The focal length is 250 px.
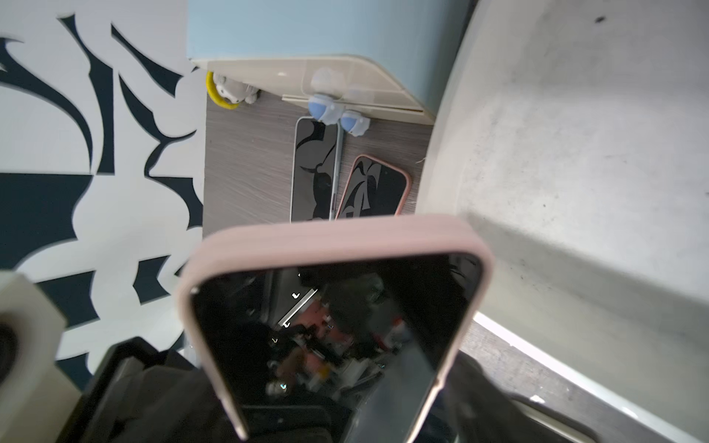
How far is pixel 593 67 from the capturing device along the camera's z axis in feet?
0.59

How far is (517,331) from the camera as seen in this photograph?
0.560 ft

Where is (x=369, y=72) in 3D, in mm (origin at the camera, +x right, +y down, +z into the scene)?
(13, -75, 133)

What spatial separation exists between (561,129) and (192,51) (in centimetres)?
28.9

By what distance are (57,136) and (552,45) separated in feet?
1.96

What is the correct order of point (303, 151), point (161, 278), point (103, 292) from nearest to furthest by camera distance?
point (303, 151) → point (103, 292) → point (161, 278)

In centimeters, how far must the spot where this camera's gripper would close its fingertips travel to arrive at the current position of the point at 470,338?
22.3

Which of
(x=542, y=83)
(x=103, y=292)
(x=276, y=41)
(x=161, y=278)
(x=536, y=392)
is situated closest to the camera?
(x=276, y=41)

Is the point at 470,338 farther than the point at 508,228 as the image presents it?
Yes

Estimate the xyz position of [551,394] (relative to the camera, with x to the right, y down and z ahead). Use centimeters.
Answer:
(19.0, 14.9, 23.0)

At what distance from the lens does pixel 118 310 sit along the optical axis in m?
0.48

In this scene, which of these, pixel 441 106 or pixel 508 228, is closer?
pixel 441 106

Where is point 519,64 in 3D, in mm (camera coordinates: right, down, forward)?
(145, -123, 207)

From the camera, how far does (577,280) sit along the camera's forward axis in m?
0.20

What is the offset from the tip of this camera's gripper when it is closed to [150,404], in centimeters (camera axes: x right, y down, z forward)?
(-9.1, 2.7, 1.9)

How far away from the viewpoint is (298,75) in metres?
0.17

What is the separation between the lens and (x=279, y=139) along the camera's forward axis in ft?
1.27

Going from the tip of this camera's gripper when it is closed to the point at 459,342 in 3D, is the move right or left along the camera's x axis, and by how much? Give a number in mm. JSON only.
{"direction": "right", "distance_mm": 31}

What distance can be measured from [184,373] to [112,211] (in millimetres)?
440

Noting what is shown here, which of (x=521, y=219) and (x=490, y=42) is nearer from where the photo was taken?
(x=490, y=42)

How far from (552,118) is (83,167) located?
600 mm

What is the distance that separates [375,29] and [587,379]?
0.726ft

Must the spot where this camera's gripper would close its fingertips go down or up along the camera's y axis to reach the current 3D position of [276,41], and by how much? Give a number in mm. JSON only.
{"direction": "up", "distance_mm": 148}

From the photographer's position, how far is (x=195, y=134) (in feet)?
1.57

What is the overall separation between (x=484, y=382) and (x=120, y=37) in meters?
0.57

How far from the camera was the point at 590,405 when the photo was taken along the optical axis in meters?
0.21

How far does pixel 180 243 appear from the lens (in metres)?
0.52
